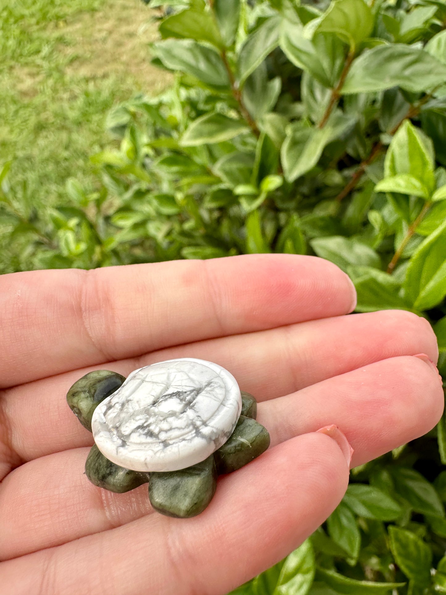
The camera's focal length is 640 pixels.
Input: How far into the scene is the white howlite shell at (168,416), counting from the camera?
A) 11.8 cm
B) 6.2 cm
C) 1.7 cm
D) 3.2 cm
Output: A) 11.8 cm
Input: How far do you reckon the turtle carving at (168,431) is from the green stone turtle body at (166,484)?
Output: 0.9 cm
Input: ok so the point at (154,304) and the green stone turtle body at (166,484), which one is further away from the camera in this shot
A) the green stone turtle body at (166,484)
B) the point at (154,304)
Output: B) the point at (154,304)
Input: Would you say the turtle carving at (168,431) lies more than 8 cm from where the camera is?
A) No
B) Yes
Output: B) Yes
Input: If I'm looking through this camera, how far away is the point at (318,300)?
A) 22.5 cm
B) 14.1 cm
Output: B) 14.1 cm
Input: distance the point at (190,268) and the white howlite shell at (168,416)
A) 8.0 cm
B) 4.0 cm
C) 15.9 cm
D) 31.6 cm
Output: B) 4.0 cm
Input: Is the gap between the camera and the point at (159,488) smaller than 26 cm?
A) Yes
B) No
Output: A) Yes
